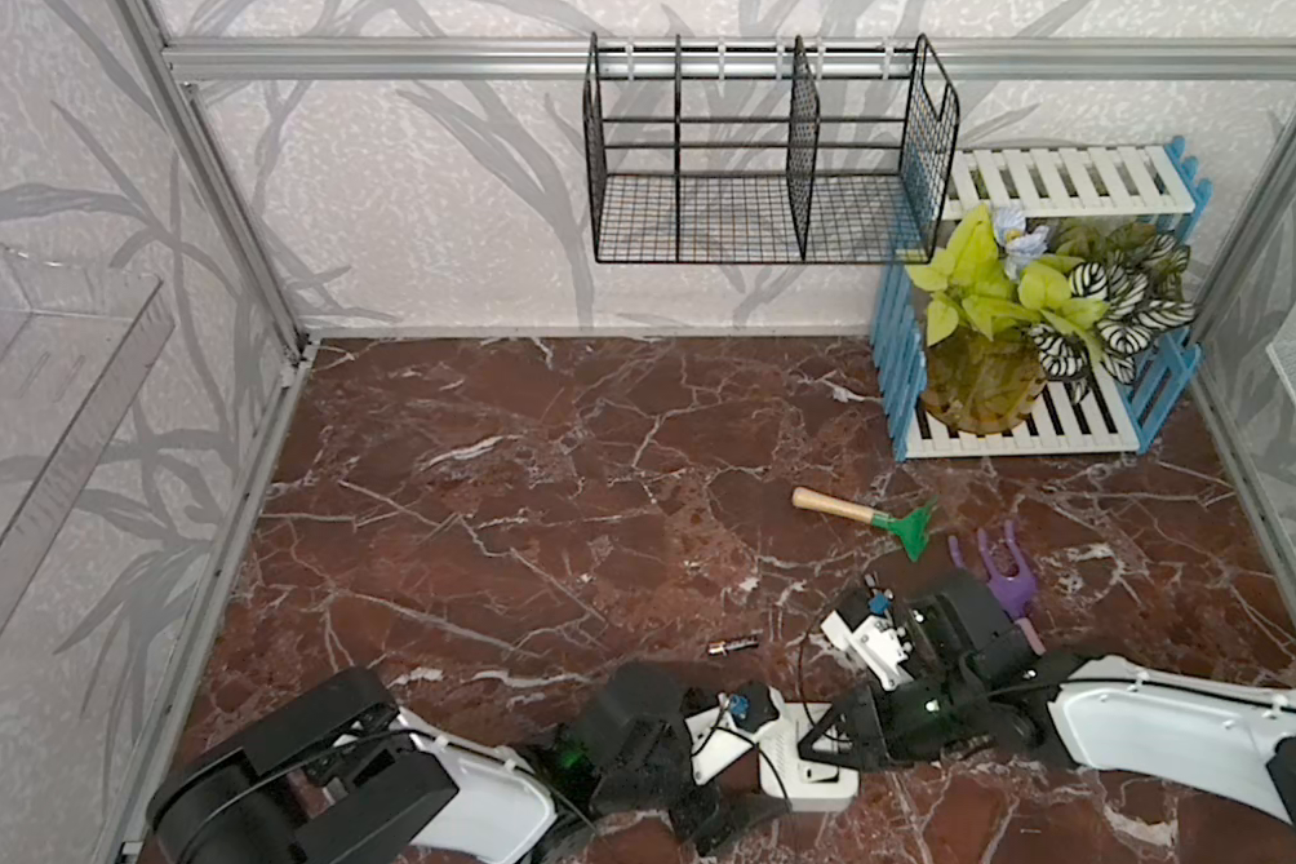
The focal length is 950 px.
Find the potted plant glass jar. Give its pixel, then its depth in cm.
(1025, 310), 91.7 cm
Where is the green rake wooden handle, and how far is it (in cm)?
(910, 526), 104.4 cm
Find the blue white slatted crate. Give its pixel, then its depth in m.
(1118, 408), 1.138 m
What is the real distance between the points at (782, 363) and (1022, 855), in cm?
61.0
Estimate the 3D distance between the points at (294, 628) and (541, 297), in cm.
49.9
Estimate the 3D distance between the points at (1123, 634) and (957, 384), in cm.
32.8
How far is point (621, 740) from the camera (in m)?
0.70
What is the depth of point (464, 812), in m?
0.56
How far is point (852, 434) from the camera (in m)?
1.14
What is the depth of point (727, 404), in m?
1.16
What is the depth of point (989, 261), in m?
0.94
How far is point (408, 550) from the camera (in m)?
1.03
